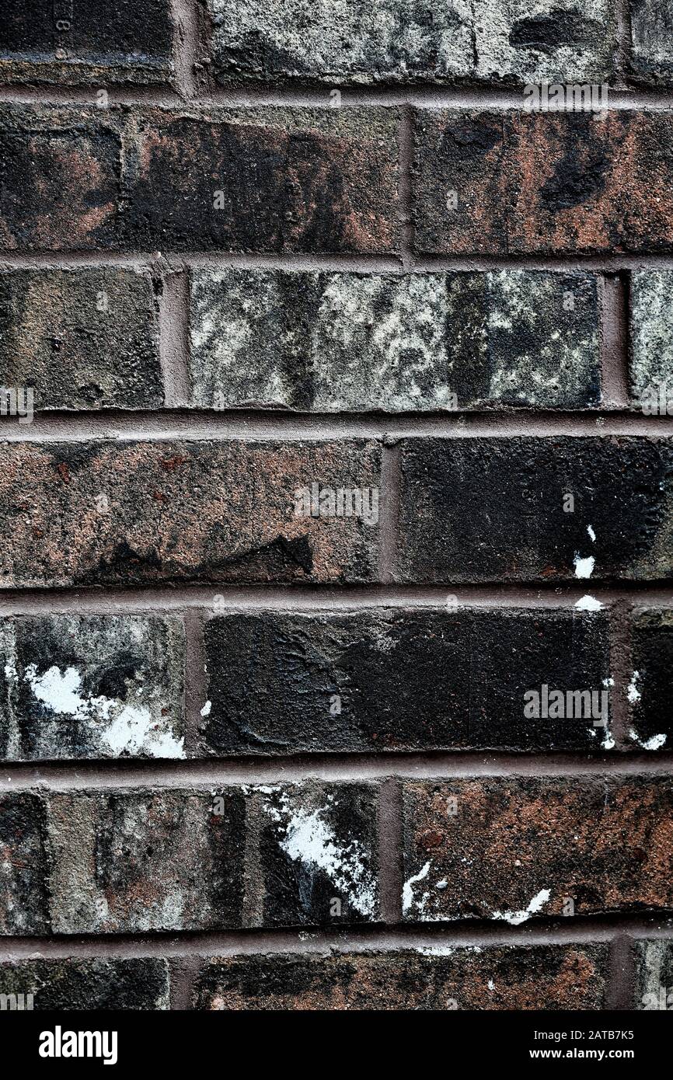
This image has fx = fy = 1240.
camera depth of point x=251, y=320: 0.60 metres
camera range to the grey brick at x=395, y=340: 0.60 metres
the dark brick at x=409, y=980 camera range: 0.60 metres
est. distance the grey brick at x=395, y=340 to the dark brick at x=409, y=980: 0.31 metres
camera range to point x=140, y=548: 0.60 metres
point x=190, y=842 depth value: 0.60 metres
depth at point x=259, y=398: 0.60 metres
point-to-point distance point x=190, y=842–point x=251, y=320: 0.25 metres
